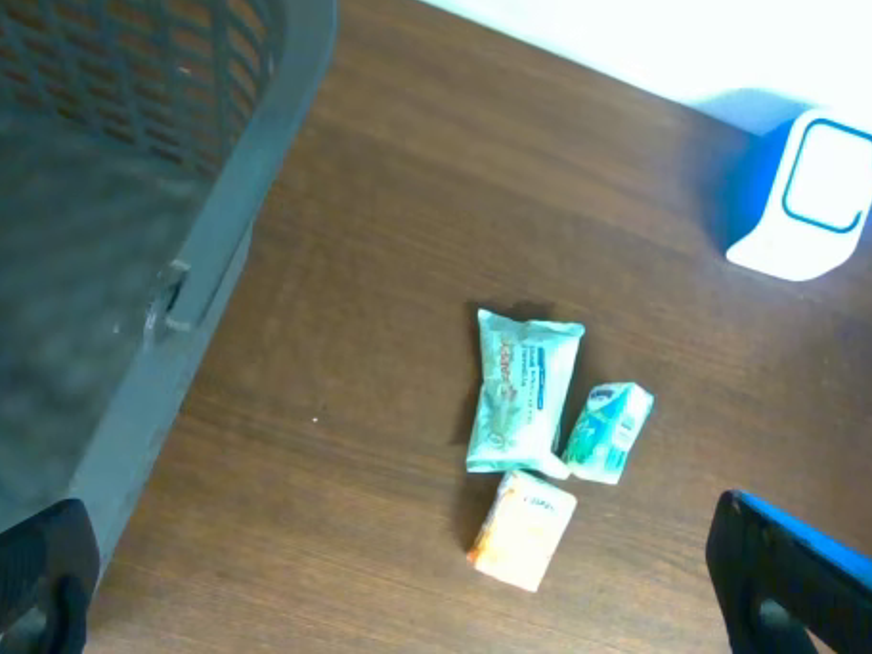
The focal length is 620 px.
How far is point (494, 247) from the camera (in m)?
0.533
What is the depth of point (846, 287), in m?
0.590
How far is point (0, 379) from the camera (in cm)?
43.3
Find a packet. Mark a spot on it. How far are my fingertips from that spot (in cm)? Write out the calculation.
Where the fingertips would meet: pixel (400, 531), depth ≈ 9.5 cm
Packet: pixel (530, 348), depth ≈ 49.1 cm
Forward = object depth − fingertip depth = 49.1 − 9.5 = 39.6 cm
Right of the fingertips ≈ 9.9 cm
Down from the fingertips ≈ -0.5 cm
Distance = √(forward² + right² + down²) = √(39.6² + 9.9² + (-0.5)²) = 40.8 cm
